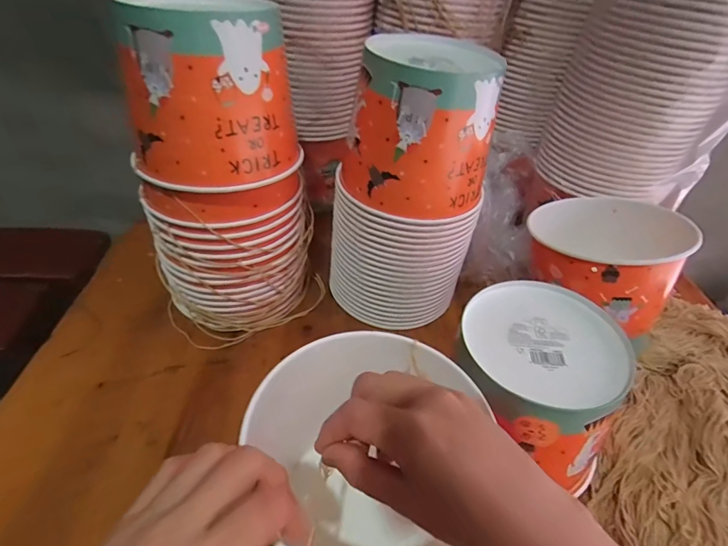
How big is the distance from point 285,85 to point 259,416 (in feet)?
0.958

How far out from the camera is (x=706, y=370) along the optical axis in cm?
43.3

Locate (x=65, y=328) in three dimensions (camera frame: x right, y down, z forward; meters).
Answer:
(-0.335, 0.062, 0.468)

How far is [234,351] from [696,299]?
0.655 metres

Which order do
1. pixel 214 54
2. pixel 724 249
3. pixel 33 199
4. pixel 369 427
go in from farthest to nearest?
pixel 724 249, pixel 33 199, pixel 214 54, pixel 369 427

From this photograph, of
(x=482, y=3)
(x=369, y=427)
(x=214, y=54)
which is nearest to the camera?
(x=369, y=427)

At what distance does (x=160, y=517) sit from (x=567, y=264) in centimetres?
40.0

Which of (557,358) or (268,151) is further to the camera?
(268,151)

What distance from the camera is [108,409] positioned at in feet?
1.330

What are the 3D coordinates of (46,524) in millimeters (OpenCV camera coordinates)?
(-246, 194, 323)

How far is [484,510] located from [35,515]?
0.345 metres

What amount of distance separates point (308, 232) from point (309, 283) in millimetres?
78

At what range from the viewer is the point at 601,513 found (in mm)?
361

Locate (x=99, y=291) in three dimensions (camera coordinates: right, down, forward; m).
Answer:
(-0.328, 0.023, 0.518)

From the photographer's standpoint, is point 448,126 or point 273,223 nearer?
point 448,126

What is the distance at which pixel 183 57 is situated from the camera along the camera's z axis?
315 mm

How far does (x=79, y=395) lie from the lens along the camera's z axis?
16.09 inches

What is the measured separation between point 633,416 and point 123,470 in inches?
18.64

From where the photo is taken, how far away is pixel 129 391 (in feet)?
1.390

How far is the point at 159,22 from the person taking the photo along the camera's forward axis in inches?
11.90

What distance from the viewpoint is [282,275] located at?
1.556 ft

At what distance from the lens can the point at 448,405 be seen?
0.221m

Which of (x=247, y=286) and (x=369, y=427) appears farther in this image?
(x=247, y=286)
